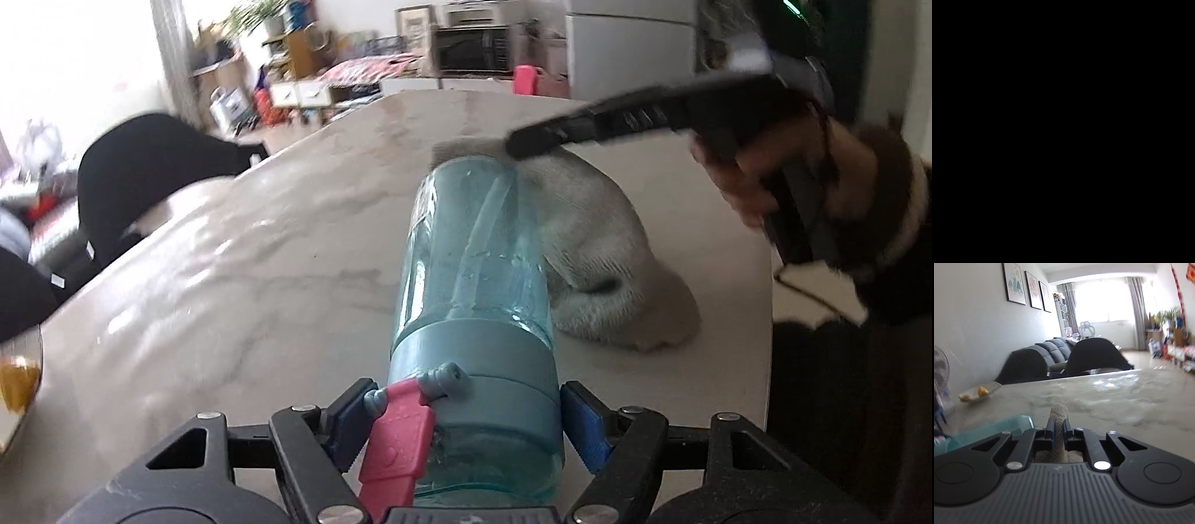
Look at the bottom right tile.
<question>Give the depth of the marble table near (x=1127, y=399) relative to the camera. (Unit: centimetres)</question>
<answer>32</answer>
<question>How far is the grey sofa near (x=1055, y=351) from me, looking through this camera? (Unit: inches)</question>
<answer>87</answer>
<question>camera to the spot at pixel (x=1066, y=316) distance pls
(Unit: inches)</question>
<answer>168</answer>
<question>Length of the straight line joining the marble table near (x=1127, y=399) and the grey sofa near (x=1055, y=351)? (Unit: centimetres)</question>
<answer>202</answer>
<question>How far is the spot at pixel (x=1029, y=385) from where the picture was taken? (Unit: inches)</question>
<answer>21</answer>
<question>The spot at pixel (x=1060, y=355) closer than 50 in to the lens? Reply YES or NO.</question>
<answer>NO</answer>
